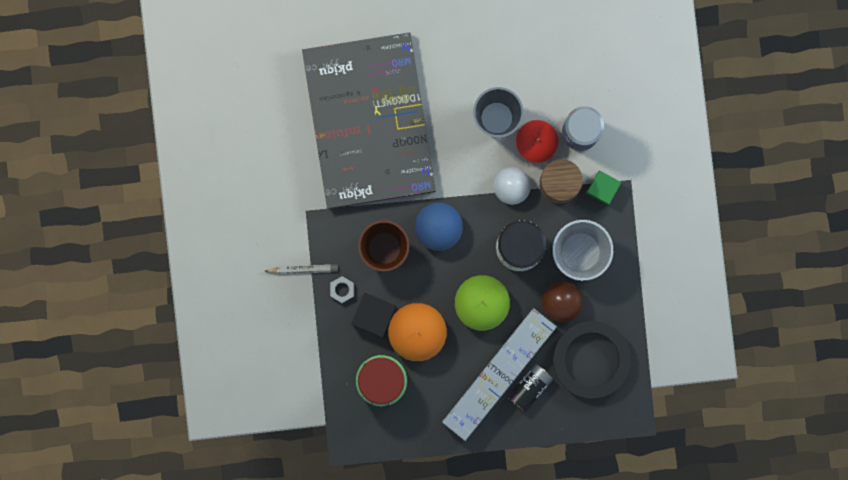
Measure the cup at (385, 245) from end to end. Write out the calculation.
Real size ≈ 7.0 cm
Edge pixels: (358, 245), (408, 245)
Apparent size = 408 − 358 = 50 px
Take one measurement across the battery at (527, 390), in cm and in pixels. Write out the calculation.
Real size ≈ 6.0 cm
Edge pixels: (516, 403), (544, 371)
Apparent size = √((544 − 516)² + (403 − 371)²) = 43 px
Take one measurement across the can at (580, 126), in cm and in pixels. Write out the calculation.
Real size ≈ 5.0 cm
Edge pixels: (567, 118), (598, 138)
Apparent size = √((598 − 567)² + (138 − 118)²) = 37 px
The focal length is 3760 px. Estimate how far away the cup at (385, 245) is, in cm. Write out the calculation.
Distance = focal length × real size / apparent size = 3760 × 7.0 / 50 = 526.4 cm
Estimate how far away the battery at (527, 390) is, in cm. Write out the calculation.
Distance = focal length × real size / apparent size = 3760 × 6.0 / 43 = 524.7 cm
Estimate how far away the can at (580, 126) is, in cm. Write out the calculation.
Distance = focal length × real size / apparent size = 3760 × 5.0 / 37 = 508.1 cm
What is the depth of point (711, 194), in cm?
524.9
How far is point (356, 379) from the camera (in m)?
5.160
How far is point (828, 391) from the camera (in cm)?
601.8
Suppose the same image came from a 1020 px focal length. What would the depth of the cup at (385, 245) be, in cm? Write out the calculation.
Distance = focal length × real size / apparent size = 1020 × 7.0 / 50 = 142.8 cm
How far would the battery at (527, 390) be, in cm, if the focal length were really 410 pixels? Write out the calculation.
Distance = focal length × real size / apparent size = 410 × 6.0 / 43 = 57.2 cm
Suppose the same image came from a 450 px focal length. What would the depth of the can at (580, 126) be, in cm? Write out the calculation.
Distance = focal length × real size / apparent size = 450 × 5.0 / 37 = 60.8 cm
